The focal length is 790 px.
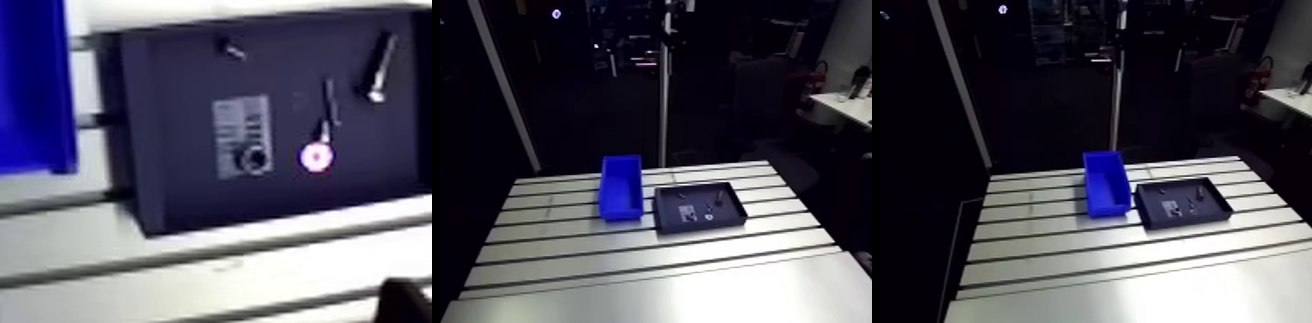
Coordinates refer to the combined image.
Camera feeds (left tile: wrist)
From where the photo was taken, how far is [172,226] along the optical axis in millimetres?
497

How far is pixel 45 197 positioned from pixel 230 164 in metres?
0.12

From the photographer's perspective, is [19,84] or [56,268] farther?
[56,268]

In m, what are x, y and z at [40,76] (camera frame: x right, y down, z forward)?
(-0.106, -0.052, 0.467)

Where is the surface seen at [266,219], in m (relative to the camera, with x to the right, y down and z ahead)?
(0.033, 0.038, 0.512)

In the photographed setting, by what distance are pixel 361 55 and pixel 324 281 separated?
0.526 ft

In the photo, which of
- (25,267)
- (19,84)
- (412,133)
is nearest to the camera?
(19,84)

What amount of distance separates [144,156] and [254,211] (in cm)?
9.2

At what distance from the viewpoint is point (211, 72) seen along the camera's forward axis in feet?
1.62

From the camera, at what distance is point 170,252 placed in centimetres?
52.6

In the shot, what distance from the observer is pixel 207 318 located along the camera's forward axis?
54.6 cm

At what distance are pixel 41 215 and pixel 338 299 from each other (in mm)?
225

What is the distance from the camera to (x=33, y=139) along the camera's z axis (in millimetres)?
460

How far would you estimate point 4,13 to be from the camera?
0.45 meters

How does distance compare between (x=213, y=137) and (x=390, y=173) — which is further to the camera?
(x=390, y=173)

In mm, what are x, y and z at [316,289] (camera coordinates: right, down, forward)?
(73, 90, 556)

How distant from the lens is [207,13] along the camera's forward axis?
0.49 meters

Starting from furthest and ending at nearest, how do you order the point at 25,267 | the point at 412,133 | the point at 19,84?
the point at 412,133, the point at 25,267, the point at 19,84

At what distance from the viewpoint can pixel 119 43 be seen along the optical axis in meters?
0.45

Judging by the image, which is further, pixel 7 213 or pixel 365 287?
pixel 365 287

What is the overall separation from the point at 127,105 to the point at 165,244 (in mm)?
107

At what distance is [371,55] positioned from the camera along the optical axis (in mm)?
517

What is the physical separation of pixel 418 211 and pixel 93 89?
25.2 cm
